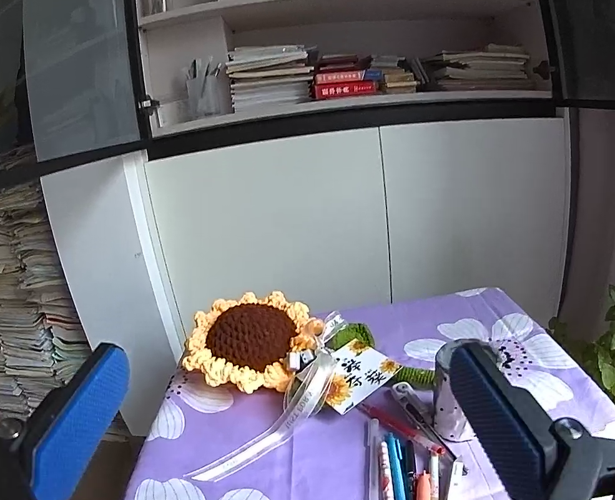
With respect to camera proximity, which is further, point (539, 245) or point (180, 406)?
point (539, 245)

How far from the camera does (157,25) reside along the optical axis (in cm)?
72.8

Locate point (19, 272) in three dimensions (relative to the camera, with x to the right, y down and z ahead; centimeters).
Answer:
(-82.3, 7.4, 86.9)

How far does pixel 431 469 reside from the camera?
33.4 cm

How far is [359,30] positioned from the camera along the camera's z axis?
100.0 cm

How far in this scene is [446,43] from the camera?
1.02 m

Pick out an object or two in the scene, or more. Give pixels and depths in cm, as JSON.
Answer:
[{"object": "printed card", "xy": [360, 379], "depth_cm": 46.7}, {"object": "crocheted sunflower", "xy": [251, 337], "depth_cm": 51.4}]

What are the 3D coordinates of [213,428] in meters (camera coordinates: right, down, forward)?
(-0.117, 0.227, 0.438)

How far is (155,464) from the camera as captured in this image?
1.232 ft

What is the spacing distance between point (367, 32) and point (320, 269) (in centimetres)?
71.5

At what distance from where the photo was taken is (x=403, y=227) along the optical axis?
2.841 ft

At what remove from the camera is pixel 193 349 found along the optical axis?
0.53m

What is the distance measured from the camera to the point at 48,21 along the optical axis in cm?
47.1

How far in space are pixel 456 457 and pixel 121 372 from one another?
365mm

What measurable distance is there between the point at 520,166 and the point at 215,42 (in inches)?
31.41

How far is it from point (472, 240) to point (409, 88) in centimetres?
40.0

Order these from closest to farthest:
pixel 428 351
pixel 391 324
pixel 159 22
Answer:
pixel 428 351 → pixel 391 324 → pixel 159 22

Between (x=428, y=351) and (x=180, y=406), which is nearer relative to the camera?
(x=180, y=406)
